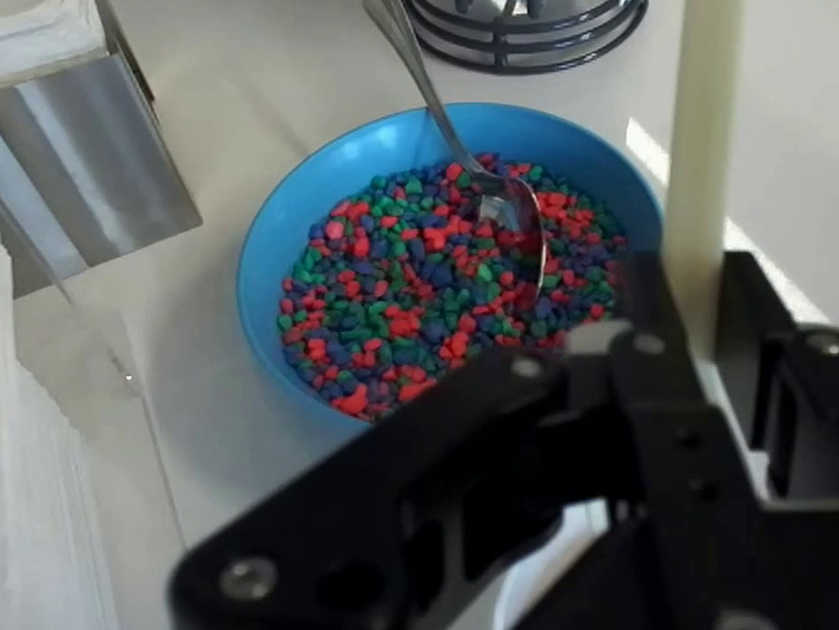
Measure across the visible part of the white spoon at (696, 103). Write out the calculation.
Real span ≈ 1.1 cm
Edge pixels: (675, 101), (736, 107)
Span in pixels = √((736 - 675)² + (107 - 101)²) = 61 px
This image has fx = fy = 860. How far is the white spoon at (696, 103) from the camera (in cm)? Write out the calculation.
Distance from the camera = focal length · real span / span in pixels = 860 · 1.1 / 61 = 15.5 cm
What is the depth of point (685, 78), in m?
0.15
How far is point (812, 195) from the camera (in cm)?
45.4
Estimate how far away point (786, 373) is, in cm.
12.3
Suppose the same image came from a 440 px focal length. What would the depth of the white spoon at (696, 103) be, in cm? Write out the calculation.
Distance from the camera = focal length · real span / span in pixels = 440 · 1.1 / 61 = 7.9 cm
